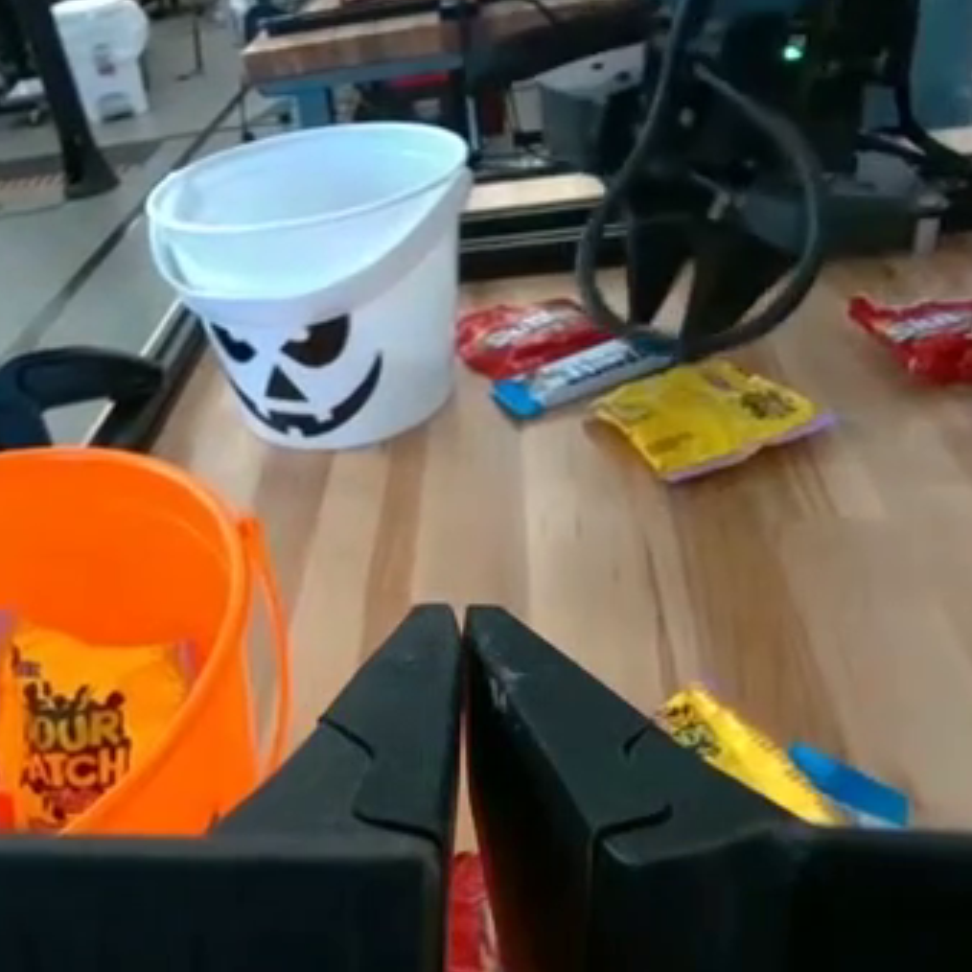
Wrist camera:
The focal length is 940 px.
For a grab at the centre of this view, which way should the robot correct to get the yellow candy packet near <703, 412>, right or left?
right

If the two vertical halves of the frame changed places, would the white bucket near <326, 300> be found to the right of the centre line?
yes

